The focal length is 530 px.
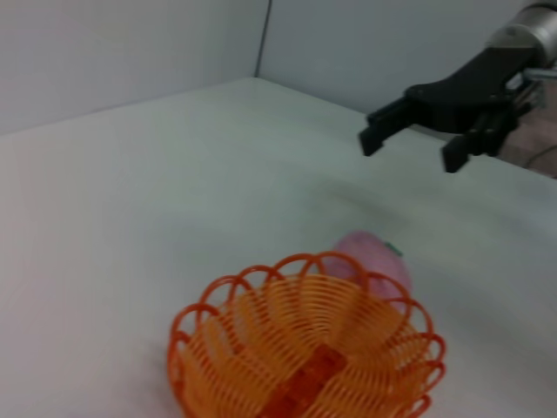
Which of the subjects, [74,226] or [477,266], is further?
[477,266]

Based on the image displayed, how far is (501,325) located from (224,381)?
0.220 meters

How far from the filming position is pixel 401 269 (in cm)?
34.5

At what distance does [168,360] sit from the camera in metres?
0.236

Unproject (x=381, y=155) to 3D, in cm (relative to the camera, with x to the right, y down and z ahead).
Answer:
(13.4, -6.9, 65.2)

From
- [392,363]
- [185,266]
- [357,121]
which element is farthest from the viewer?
[357,121]

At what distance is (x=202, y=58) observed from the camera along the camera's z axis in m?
0.702

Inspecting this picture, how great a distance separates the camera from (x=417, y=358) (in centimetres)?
28.8

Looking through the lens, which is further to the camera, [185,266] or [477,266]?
[477,266]

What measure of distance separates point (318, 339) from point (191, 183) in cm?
21.9

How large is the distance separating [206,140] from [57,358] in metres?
0.339

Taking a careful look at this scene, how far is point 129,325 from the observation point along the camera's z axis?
303 mm

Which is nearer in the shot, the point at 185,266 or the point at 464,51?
the point at 185,266

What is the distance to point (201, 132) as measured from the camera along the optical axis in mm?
591

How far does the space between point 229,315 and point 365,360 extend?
0.083 m

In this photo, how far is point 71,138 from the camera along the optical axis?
0.505 metres

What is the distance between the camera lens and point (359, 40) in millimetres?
783

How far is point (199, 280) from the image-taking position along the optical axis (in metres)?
0.353

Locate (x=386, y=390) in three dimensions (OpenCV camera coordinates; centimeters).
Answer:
(6.0, 9.4, 28.1)

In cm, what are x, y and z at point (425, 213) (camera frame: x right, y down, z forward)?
(15.1, 0.2, 52.6)

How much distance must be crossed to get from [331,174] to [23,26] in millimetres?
317

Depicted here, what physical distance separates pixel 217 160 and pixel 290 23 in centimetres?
38.0

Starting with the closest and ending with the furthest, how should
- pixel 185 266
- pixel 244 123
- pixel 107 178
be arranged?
pixel 185 266 → pixel 107 178 → pixel 244 123
